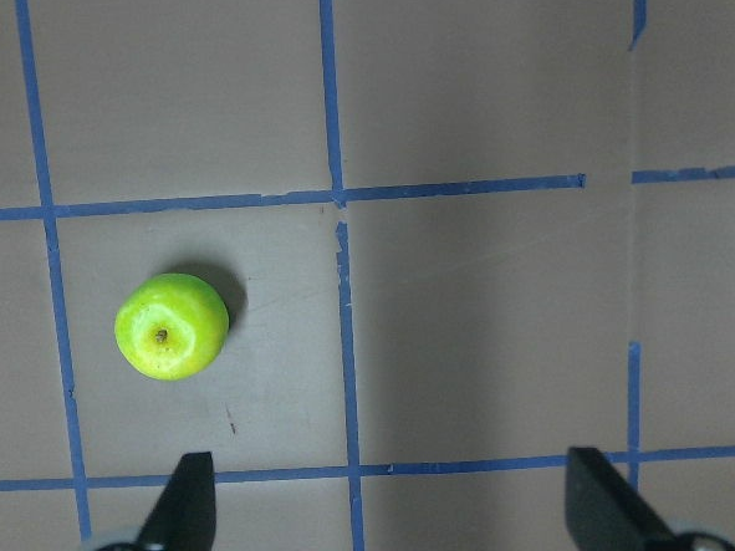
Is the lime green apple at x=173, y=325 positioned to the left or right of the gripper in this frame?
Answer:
Left
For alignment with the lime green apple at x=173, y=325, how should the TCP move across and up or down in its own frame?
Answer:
5.4 inches to the left, 0.9 inches down
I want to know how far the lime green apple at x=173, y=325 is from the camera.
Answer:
Approximately 16.6 inches
